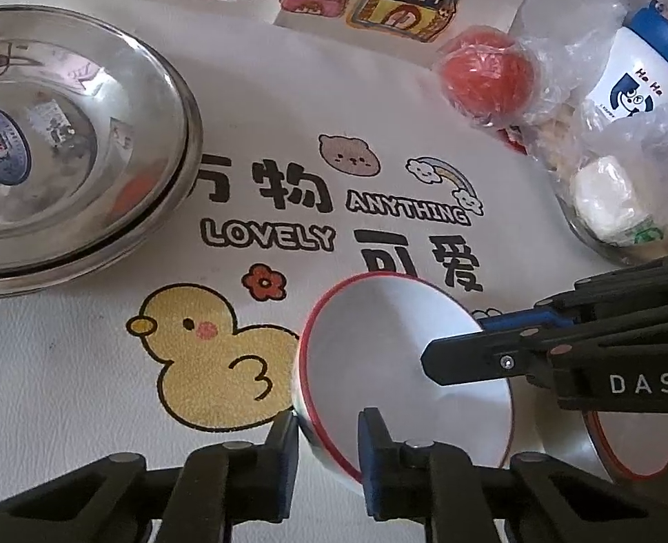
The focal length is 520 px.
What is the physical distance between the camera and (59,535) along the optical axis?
0.195ft

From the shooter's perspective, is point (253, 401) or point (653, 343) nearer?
point (653, 343)

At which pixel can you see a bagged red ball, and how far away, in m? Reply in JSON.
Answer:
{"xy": [485, 77], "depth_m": 0.357}

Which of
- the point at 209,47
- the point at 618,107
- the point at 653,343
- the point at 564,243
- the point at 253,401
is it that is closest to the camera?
the point at 653,343

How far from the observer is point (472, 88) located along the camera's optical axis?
0.366 m

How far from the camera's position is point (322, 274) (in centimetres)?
23.4

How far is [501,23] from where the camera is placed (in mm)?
395

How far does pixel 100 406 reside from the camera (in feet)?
0.512

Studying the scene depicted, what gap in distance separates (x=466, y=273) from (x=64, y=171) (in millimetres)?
210

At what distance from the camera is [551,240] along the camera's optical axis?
0.348 meters

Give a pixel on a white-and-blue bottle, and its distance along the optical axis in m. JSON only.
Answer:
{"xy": [647, 80], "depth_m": 0.369}

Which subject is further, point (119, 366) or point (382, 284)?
point (382, 284)

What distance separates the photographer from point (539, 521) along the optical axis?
7.2 cm

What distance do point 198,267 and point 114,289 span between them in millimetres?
37

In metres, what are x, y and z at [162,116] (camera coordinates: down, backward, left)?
(-0.067, -0.205, 0.073)

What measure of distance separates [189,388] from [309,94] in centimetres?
21.1

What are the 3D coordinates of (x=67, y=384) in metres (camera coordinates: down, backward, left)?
(0.037, -0.154, 0.090)

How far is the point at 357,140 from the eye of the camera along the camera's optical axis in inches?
12.06

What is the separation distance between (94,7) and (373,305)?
260mm
